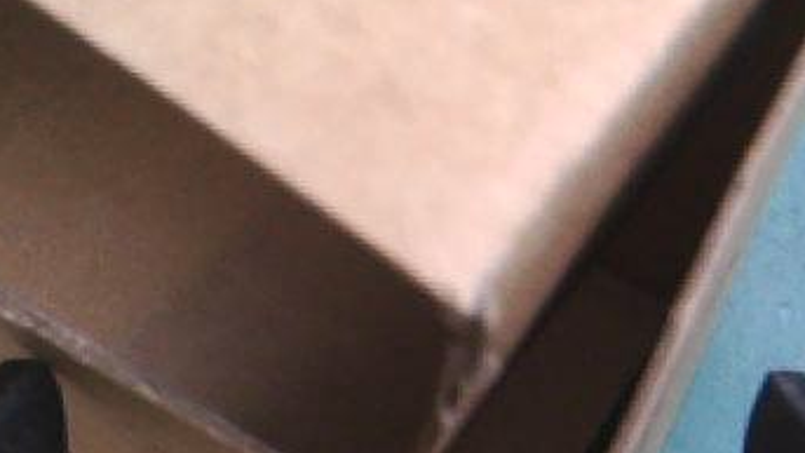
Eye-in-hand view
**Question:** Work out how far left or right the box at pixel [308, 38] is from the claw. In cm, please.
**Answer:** Left by 0.7 cm.

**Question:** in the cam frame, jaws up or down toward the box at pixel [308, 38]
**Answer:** Up.

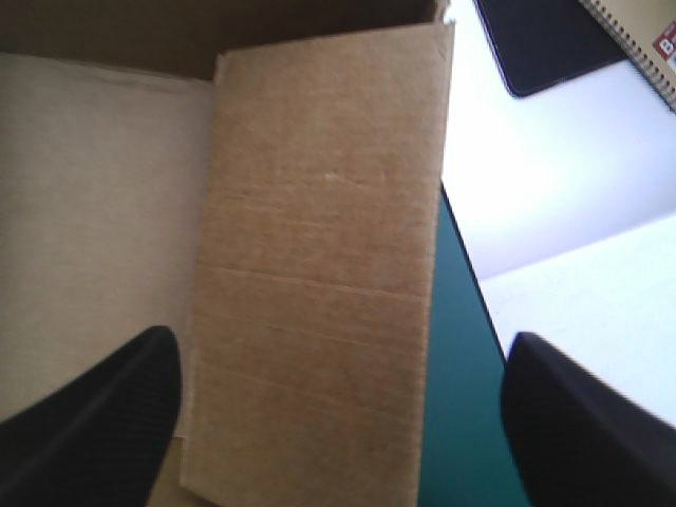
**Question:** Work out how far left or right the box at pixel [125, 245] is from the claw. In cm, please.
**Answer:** Left by 11.0 cm.

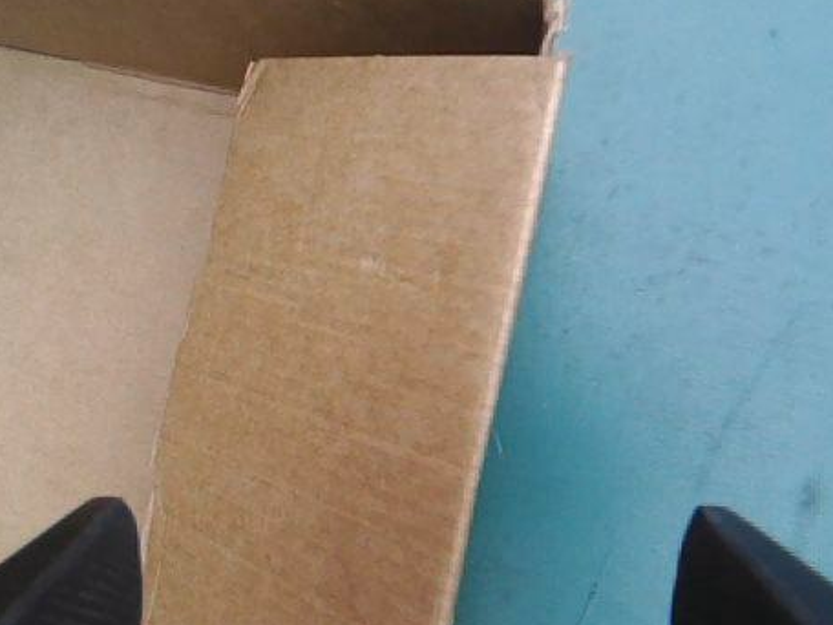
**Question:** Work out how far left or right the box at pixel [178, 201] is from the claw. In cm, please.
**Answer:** Left by 7.8 cm.

